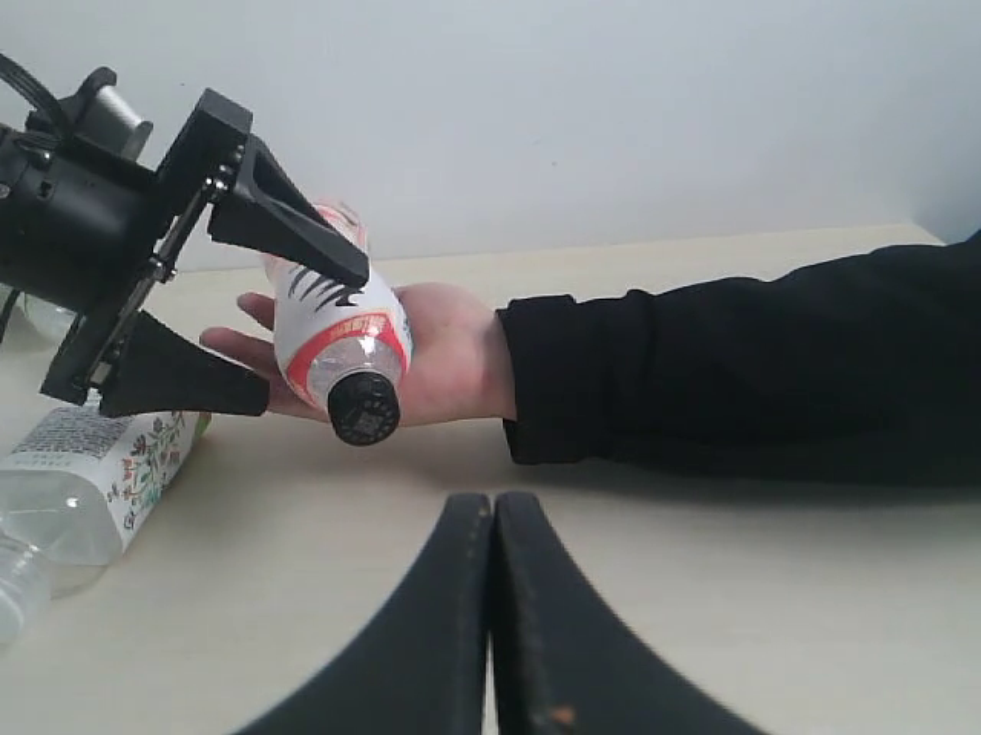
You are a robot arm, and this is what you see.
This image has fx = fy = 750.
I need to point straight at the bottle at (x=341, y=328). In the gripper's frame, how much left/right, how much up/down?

5.7 cm to the left and 3.2 cm down

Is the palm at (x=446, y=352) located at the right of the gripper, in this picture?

no

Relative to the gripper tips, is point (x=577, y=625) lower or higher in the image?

lower

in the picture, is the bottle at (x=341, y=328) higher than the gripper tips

yes

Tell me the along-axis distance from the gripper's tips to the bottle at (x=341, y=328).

~19.0 cm

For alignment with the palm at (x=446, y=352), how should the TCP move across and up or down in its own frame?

1.7 cm to the left and 6.6 cm down

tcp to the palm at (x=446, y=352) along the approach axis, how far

~24.7 cm

